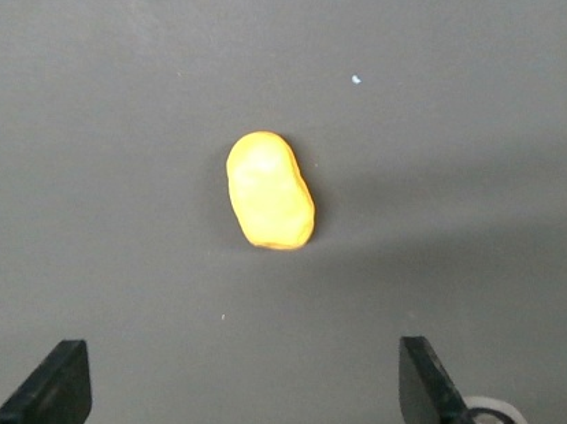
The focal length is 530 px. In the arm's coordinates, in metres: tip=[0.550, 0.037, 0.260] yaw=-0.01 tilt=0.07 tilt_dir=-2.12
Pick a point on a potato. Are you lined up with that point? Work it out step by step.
Potato: at (271, 192)
Where the gripper would land: (277, 211)
Gap right in the image ≈ -0.003 m
Gap up in the image ≈ 0.014 m
Image right, in the arm's axes = (cos(yaw), sin(yaw)) = (cos(-0.01), sin(-0.01)) = (1.000, -0.010)
Image up, in the arm's axes = (-sin(yaw), cos(yaw)) = (0.010, 1.000)
Move = gap right × image right + gap up × image up = -0.003 × (1.000, -0.010) + 0.014 × (0.010, 1.000) = (-0.003, 0.014) m
New position = tip + move = (0.550, 0.037) + (-0.003, 0.014) = (0.547, 0.051) m
Distance to move = √((-0.003)² + 0.014²) = 0.014 m
Lined up (within 0.02 m)? 0.014 < 0.02, so yes
